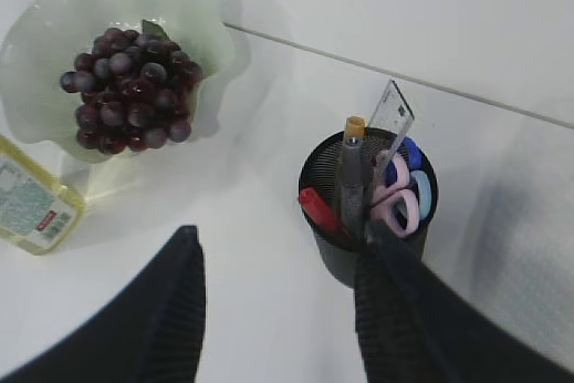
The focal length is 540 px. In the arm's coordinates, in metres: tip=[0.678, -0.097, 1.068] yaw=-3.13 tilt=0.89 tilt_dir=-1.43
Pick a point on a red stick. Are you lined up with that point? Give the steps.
Red stick: at (317, 208)
Where the gripper would land if it went straight down: (337, 341)
Gap right in the image ≈ -0.002 m
Gap up in the image ≈ 0.061 m
Image right, in the arm's axes = (cos(yaw), sin(yaw)) = (cos(-3.13), sin(-3.13)) = (-1.000, -0.012)
Image up, in the arm's axes = (-sin(yaw), cos(yaw)) = (0.012, -1.000)
Move = gap right × image right + gap up × image up = -0.002 × (-1.000, -0.012) + 0.061 × (0.012, -1.000) = (0.003, -0.061) m
Goal = tip + move = (0.678, -0.097) + (0.003, -0.061) = (0.681, -0.158) m
Distance to move = √(0.003² + (-0.061)²) = 0.061 m
Lined up (within 0.02 m)? 0.061 ≥ 0.02, so no
